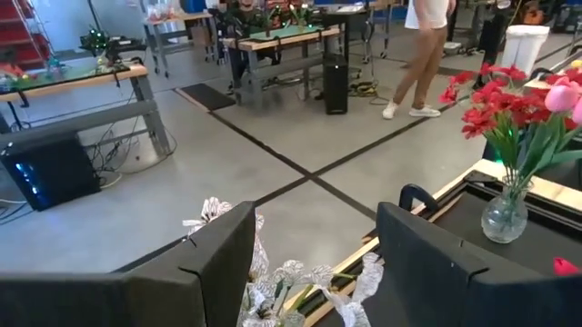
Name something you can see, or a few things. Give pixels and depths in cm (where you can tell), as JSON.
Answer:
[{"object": "person", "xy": [427, 54], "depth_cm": 287.8}, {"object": "white blossoms", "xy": [272, 291]}]

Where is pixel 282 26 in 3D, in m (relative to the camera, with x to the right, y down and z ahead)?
(-0.131, -1.739, 3.664)

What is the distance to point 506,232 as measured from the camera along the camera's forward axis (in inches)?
22.75

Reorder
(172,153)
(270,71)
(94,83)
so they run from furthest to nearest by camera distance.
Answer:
(270,71), (172,153), (94,83)

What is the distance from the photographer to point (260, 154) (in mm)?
2847

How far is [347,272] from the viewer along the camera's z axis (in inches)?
21.92

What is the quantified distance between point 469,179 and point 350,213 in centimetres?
130.5

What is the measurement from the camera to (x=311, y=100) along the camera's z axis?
156.51 inches

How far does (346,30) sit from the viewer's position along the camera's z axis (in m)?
4.05

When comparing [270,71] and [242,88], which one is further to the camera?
[242,88]

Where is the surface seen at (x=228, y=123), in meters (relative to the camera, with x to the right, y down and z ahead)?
(-0.772, -0.505, 3.548)

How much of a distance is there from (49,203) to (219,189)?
4.490ft

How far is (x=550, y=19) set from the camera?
190.67 inches

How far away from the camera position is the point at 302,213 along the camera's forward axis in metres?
2.06

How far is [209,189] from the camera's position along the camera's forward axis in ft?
7.91

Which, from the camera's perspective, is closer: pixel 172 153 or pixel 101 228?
pixel 101 228

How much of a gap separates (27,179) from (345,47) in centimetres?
378.3

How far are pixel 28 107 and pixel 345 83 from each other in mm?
2956
